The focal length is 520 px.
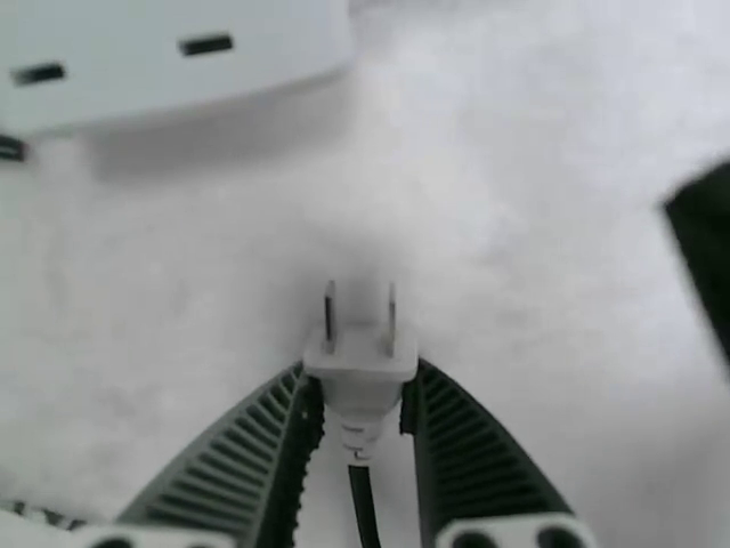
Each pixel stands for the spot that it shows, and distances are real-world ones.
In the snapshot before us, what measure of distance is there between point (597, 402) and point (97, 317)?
5.07 inches

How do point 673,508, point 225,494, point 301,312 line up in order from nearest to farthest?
point 225,494
point 301,312
point 673,508

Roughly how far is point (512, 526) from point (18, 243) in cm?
10.4

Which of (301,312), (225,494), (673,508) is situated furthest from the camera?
(673,508)

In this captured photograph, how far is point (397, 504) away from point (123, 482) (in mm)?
82

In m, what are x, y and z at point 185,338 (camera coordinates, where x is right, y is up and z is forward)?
(-0.040, -0.016, 0.122)

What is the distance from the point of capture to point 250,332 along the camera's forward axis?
0.399ft

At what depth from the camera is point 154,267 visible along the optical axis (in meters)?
0.11

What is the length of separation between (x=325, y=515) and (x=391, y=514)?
0.067ft

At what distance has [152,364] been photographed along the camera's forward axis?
12.6cm

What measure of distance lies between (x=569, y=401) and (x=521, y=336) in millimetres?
30

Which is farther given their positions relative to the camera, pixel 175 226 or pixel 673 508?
pixel 673 508

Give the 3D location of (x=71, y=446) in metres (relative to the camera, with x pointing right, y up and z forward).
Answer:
(-0.078, -0.049, 0.143)

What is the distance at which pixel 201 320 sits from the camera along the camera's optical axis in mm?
118

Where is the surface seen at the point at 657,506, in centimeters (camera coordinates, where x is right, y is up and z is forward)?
(10.1, -7.9, 17.3)

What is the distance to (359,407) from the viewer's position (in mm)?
116

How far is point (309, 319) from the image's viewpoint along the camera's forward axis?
120 mm

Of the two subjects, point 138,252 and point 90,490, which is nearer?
point 138,252

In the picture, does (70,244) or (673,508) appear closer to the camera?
(70,244)

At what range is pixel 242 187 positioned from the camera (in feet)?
0.33

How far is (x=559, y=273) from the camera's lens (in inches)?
4.55

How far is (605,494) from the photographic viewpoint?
16.7cm

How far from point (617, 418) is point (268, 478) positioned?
0.342 feet
